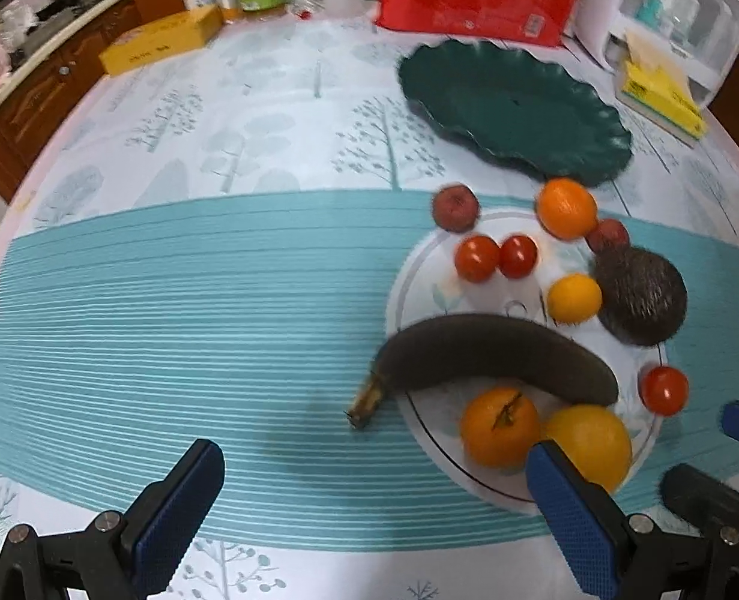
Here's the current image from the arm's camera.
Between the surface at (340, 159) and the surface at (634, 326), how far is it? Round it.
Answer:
About 23 centimetres, straight-line.
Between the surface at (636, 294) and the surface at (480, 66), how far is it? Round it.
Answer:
About 31 centimetres, straight-line.
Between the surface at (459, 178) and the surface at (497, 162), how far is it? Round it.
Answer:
About 4 centimetres, straight-line.
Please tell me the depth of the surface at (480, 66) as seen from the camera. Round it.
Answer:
The surface at (480, 66) sits about 34 centimetres away.
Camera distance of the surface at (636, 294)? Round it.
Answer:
17 centimetres, roughly.
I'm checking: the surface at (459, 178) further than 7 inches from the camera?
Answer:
yep
